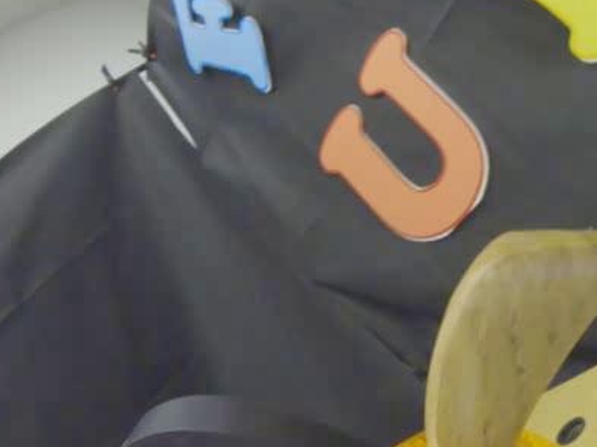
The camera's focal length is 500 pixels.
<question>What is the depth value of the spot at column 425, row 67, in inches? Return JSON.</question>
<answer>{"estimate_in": 28.0}</answer>
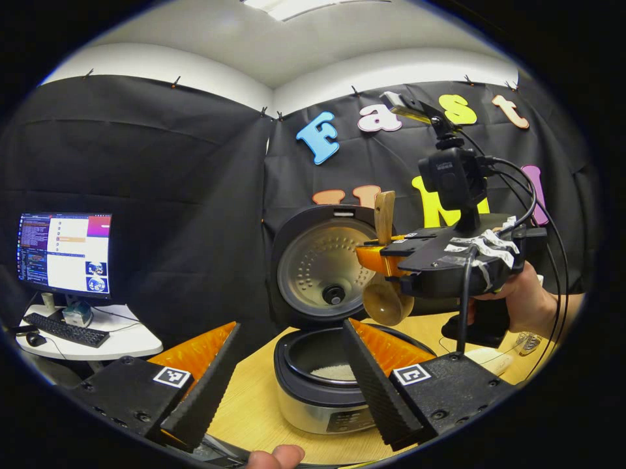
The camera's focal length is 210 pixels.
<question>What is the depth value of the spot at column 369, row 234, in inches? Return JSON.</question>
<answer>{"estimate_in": 12.7}</answer>
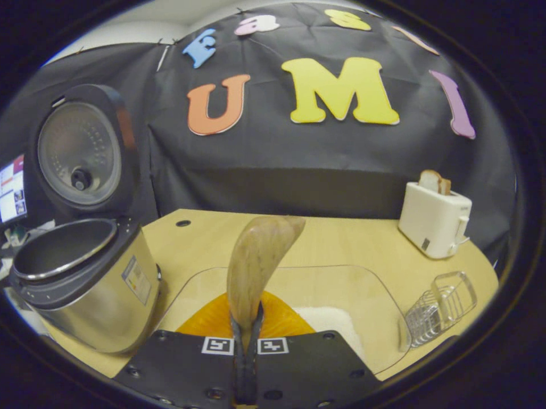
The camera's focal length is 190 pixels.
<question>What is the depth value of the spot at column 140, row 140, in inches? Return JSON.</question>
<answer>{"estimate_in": 32.1}</answer>
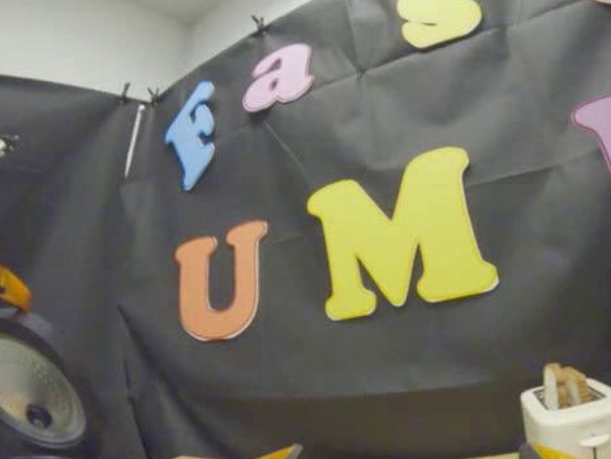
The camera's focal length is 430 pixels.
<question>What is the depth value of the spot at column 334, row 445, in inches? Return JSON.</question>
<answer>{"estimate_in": 32.3}</answer>
